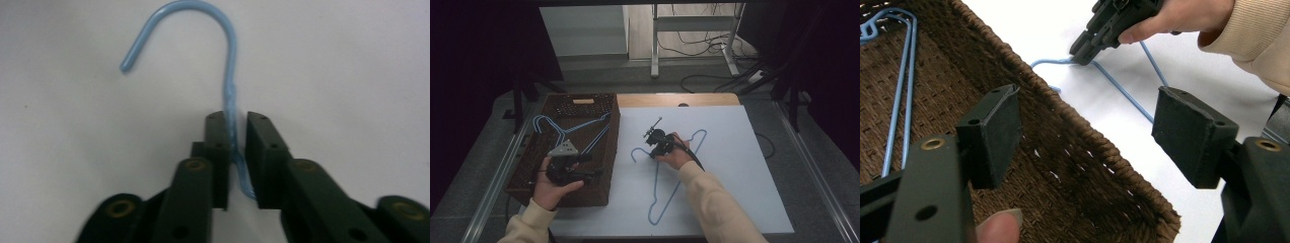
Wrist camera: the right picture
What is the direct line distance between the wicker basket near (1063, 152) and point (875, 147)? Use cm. Around 18.8 cm.
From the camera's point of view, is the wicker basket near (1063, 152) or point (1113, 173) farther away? The wicker basket near (1063, 152).
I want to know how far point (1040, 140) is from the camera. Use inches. Around 7.5 in.
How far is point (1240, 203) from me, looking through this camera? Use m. Around 0.068 m.
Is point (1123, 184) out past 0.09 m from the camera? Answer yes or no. Yes.
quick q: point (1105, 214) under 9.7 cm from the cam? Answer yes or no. No.
